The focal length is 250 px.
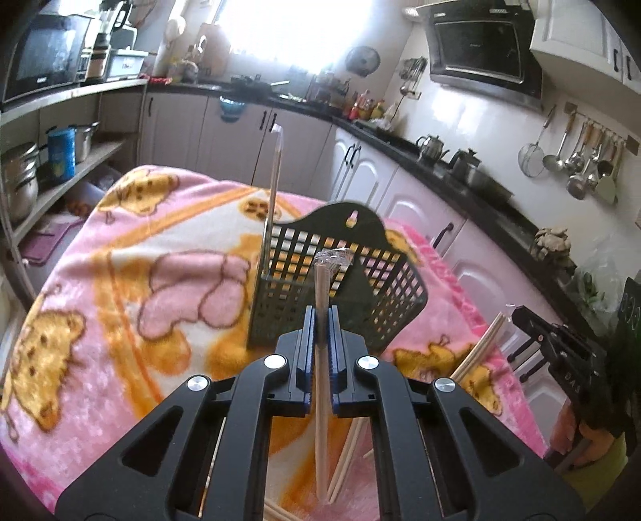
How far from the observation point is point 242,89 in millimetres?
1235

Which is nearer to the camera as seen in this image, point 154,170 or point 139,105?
point 154,170

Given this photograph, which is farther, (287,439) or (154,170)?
(154,170)

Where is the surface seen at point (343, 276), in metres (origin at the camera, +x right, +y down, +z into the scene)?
(0.029, 0.026, 0.303)

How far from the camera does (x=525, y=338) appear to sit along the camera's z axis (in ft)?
1.300

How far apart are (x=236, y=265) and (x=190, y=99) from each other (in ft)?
4.584

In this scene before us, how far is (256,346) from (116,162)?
160.8cm

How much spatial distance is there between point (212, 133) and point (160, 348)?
1484 millimetres

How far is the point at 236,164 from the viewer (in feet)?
4.920

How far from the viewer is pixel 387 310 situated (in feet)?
0.811

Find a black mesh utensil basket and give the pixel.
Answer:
(341, 281)

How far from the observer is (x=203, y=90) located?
1.113m

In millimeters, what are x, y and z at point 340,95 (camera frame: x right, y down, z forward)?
(173, -1329, 1734)

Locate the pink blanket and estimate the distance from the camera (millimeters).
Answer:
(120, 281), 243 millimeters

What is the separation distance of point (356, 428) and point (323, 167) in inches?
61.24

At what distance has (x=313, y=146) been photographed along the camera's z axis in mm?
1550

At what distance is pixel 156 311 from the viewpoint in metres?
0.238

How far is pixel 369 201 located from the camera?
3.481 feet

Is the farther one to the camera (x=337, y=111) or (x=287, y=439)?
(x=337, y=111)
